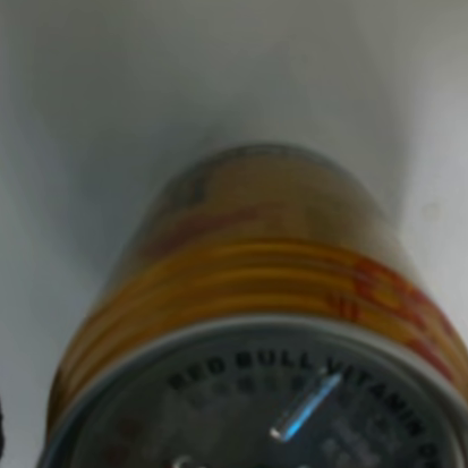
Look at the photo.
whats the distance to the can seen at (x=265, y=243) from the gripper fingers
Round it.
2 inches.
